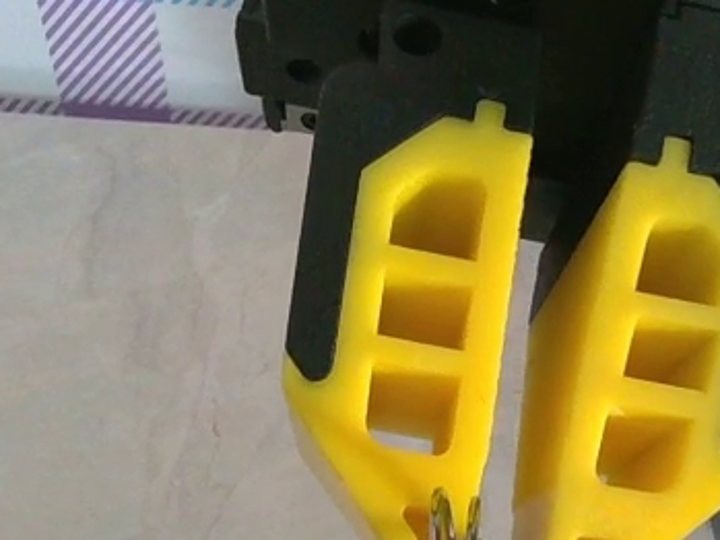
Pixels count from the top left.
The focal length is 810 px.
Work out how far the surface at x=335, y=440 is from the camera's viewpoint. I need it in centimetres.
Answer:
Around 9.6 centimetres.
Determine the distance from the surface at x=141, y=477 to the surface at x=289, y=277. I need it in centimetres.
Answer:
I'd say 16.6 centimetres.
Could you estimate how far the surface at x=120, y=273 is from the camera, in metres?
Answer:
Its depth is about 0.515 metres.
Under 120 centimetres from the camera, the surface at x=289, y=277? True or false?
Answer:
True
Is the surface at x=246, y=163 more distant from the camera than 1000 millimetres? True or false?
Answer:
False
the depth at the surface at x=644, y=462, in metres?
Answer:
The surface at x=644, y=462 sits about 0.101 metres away.
